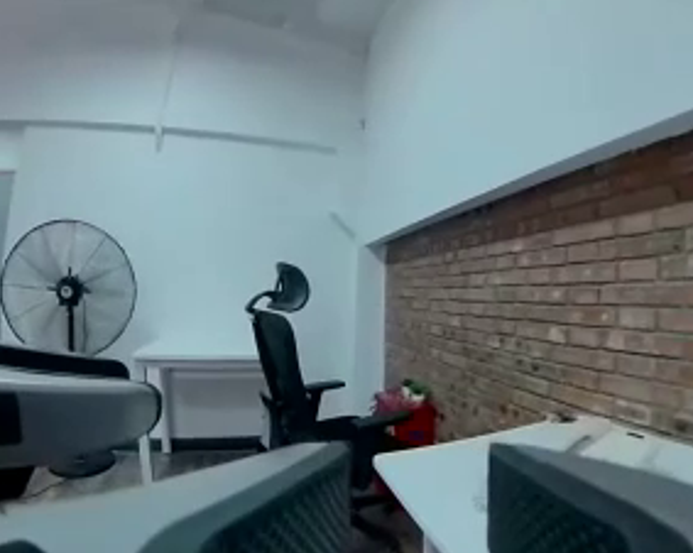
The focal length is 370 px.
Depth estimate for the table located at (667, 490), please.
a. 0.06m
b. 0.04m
a

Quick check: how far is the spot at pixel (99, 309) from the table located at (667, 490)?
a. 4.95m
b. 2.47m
b

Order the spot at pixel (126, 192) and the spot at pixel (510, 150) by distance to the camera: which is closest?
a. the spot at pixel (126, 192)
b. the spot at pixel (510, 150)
b

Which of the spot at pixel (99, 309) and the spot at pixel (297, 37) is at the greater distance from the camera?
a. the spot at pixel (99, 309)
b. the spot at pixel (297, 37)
b

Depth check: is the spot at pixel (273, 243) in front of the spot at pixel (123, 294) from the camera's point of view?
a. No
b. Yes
a

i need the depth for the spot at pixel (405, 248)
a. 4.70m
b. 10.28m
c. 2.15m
c

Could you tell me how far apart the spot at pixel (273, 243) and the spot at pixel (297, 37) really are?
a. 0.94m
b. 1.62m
b

